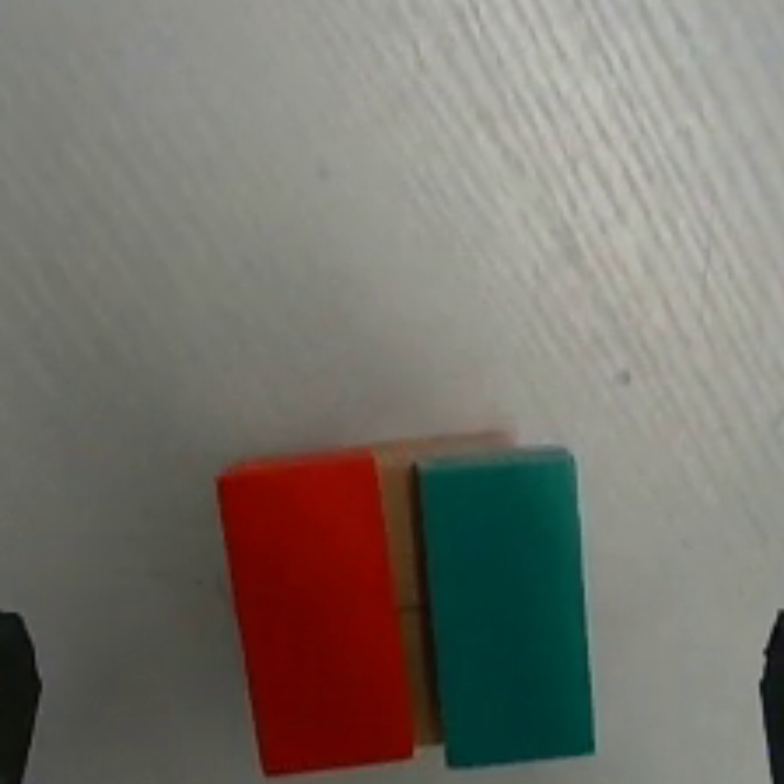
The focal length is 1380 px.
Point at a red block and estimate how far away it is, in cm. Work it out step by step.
Pixel: (302, 519)
Opposite edges: (295, 460), (339, 768)
Size in pixels = √((339 − 295)² + (768 − 460)²) = 311 px
Physical size ≈ 5.1 cm
Distance from the camera = focal length × physical size ÷ size in pixels = 1380 × 5.1 ÷ 311 = 22.6 cm
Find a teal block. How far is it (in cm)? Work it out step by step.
Pixel: (505, 589)
Opposite edges: (495, 453), (516, 760)
Size in pixels = √((516 − 495)² + (760 − 453)²) = 308 px
Physical size ≈ 5.0 cm
Distance from the camera = focal length × physical size ÷ size in pixels = 1380 × 5.0 ÷ 308 = 22.4 cm
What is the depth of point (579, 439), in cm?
25.1
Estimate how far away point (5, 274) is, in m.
0.240
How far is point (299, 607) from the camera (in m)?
0.218
